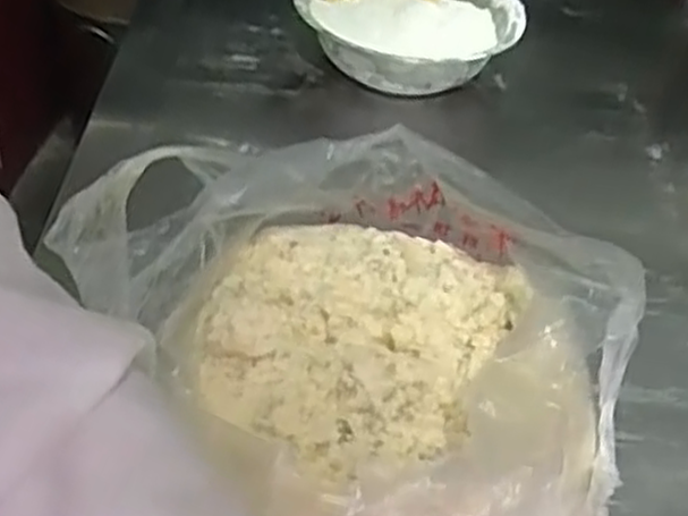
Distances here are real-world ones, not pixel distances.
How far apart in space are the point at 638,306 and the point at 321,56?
79.6cm

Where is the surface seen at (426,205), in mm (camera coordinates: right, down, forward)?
(64, -40, 695)

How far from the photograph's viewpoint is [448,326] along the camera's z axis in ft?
1.98

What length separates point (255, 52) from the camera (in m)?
1.25

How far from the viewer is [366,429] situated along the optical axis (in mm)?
515

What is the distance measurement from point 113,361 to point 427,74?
89.3cm

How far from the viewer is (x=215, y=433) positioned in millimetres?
450

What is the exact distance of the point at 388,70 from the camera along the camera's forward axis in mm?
1103

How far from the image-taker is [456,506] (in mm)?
421

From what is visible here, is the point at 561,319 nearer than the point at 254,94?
Yes

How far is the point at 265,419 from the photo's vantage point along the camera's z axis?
19.92 inches

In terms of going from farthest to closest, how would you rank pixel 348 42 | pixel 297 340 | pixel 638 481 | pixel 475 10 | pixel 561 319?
pixel 475 10 → pixel 348 42 → pixel 638 481 → pixel 297 340 → pixel 561 319

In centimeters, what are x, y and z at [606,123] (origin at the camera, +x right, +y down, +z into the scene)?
(34.8, -17.8, 119.1)

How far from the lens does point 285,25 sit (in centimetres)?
125.8

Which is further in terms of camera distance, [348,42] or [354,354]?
[348,42]

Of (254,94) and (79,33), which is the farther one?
(79,33)

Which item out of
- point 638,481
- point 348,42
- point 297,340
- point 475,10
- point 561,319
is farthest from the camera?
point 475,10

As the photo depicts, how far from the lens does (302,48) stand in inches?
48.37

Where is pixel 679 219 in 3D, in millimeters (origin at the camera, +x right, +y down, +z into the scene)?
(421, -48, 1122)

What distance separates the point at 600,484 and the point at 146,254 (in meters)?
0.30

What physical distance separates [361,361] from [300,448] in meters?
0.07

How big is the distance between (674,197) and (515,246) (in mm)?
542

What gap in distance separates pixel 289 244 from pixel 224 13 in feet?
2.66
